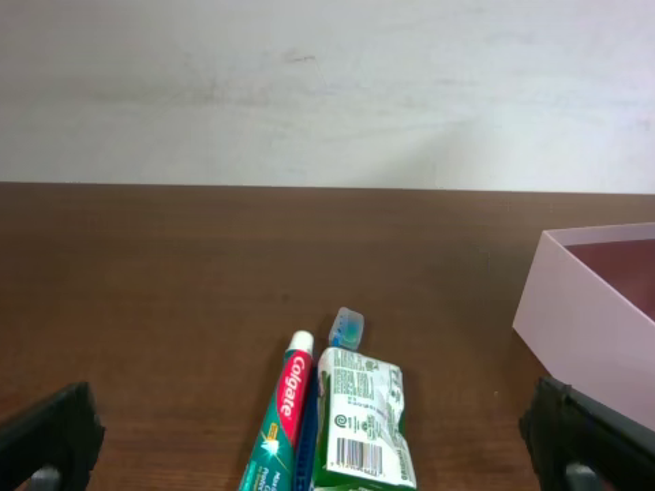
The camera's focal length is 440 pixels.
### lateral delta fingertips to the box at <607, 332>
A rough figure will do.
Right: 17 centimetres

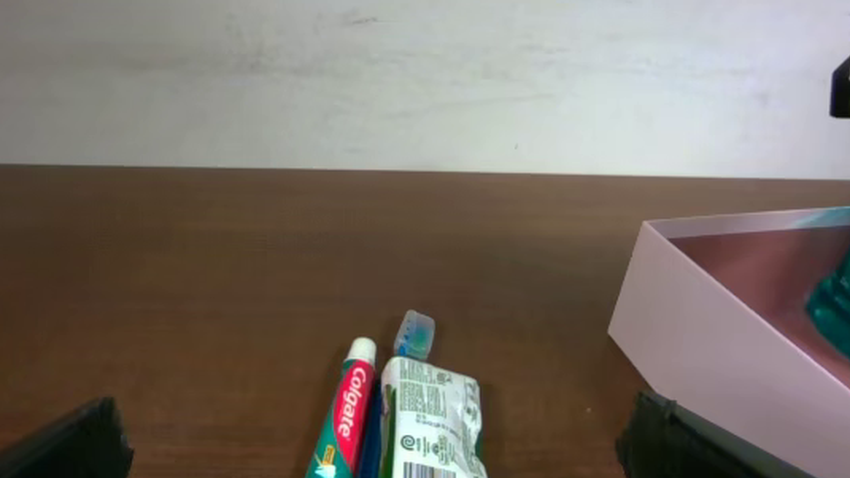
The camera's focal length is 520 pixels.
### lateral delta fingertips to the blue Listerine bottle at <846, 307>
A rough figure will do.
Right: 32 centimetres

